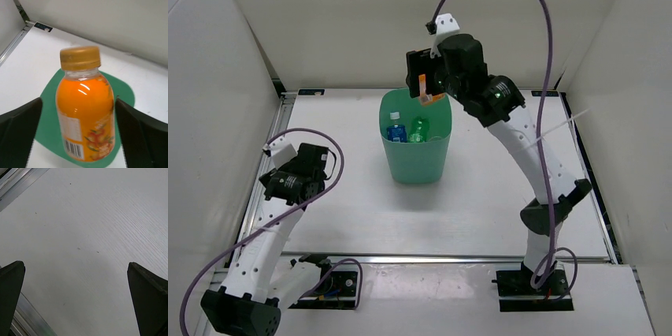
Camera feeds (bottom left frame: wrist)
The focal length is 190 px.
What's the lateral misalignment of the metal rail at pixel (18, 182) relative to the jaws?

12.5 centimetres to the left.

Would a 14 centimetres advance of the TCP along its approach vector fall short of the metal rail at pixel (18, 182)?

Yes.

